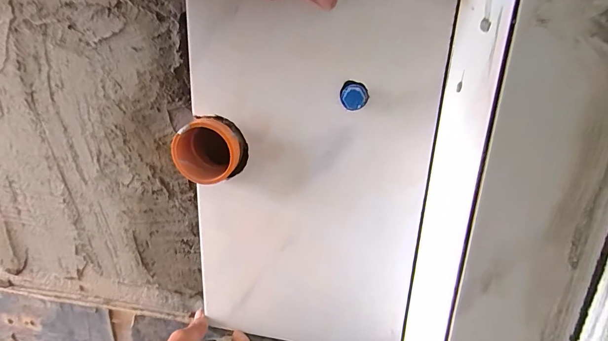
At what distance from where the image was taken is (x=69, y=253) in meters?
0.482

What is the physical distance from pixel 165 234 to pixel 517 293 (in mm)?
385

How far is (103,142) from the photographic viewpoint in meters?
0.422

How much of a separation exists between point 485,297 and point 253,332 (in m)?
0.302

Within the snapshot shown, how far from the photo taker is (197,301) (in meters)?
0.473

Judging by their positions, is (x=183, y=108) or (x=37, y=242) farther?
(x=37, y=242)

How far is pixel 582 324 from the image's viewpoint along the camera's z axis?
0.240 meters

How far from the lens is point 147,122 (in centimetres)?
40.2

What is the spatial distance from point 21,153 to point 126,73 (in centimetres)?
19.6

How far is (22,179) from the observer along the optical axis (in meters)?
0.458

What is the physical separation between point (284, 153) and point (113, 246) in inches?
11.15

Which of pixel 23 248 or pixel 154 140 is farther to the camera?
pixel 23 248

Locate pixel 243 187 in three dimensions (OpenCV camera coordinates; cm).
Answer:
(-6.7, 1.9, 38.5)

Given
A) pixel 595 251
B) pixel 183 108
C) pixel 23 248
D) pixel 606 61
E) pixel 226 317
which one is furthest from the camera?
pixel 23 248

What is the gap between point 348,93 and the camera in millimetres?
327

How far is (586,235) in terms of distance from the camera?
22.1 cm

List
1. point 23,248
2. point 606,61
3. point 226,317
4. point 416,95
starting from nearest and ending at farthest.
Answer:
point 606,61
point 416,95
point 226,317
point 23,248

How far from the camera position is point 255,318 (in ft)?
1.444

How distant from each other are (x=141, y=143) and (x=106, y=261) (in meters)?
0.189

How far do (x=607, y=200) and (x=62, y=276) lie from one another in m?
0.620

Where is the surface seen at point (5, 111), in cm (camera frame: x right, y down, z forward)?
(-37.3, -7.4, 43.3)

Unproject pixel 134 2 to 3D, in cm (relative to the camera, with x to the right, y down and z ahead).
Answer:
(-17.9, -17.7, 36.5)

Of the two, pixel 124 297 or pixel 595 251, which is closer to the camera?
pixel 595 251
